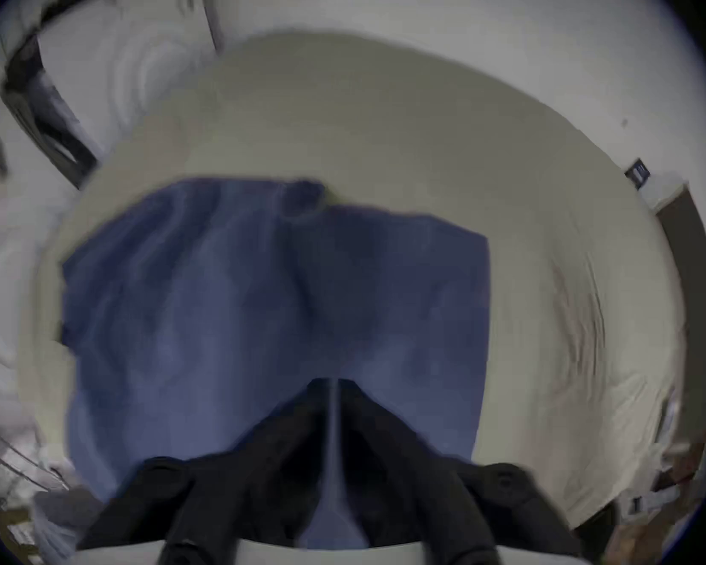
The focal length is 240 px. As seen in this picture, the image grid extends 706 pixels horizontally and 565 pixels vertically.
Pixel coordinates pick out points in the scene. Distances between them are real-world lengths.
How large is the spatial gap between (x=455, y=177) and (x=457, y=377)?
20.9cm

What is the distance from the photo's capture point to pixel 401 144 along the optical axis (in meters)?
0.251

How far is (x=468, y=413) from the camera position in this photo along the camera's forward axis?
16.6 centimetres

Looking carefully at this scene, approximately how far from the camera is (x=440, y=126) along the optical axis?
27.6cm

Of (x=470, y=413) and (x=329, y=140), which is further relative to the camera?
(x=329, y=140)

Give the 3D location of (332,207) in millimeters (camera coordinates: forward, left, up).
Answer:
(205, 18, 66)

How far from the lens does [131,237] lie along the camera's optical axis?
162 mm

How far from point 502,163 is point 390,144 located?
0.164m

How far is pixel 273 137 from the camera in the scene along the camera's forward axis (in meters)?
0.235

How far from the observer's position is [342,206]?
0.683 ft

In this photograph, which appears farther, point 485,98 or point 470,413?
point 485,98

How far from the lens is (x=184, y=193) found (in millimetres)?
181

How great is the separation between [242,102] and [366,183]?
0.760 feet

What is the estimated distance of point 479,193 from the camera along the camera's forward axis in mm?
241

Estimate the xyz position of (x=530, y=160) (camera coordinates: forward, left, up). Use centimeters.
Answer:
(28.6, -28.5, 19.0)

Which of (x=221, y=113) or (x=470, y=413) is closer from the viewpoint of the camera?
(x=470, y=413)

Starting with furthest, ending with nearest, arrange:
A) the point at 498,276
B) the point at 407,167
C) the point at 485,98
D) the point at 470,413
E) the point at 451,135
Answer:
the point at 485,98
the point at 451,135
the point at 407,167
the point at 498,276
the point at 470,413

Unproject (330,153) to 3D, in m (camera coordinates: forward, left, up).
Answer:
(0.234, 0.022, 0.138)

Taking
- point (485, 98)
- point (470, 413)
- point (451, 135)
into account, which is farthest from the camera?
point (485, 98)

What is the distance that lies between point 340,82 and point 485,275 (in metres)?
0.346

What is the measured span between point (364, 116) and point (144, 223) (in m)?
0.281

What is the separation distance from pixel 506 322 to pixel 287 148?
0.284 m

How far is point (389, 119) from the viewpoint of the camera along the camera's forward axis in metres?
0.266
